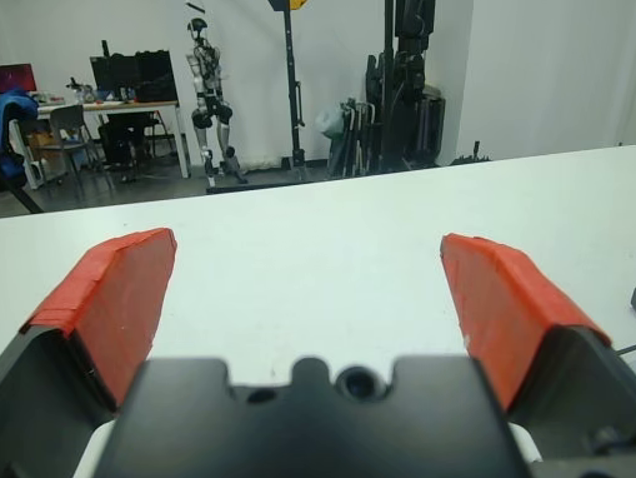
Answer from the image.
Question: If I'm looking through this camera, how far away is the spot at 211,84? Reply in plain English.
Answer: Its depth is about 264.2 centimeters.

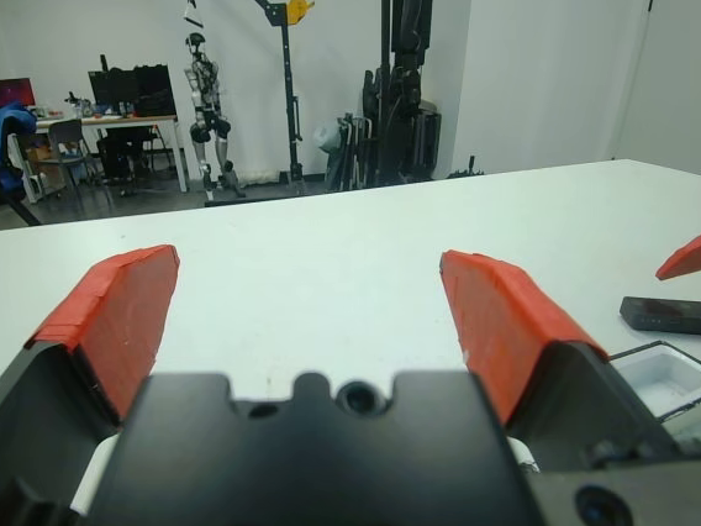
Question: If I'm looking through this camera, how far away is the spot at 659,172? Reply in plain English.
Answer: Its depth is about 88.8 centimeters.

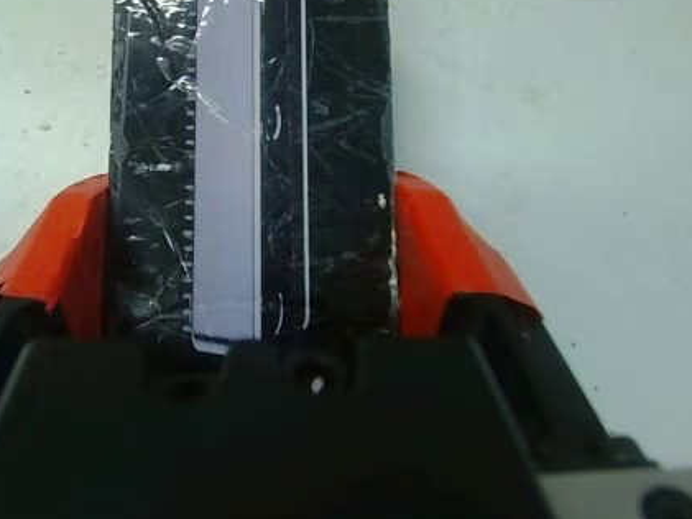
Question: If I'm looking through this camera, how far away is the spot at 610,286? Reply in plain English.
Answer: Its depth is about 14.3 centimeters.

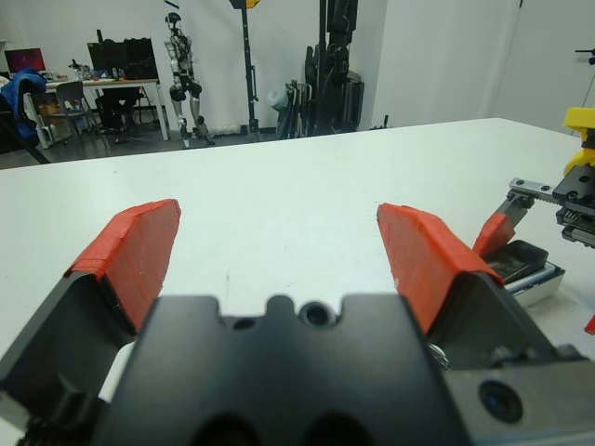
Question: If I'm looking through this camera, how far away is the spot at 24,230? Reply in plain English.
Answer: Its depth is about 32.8 centimeters.

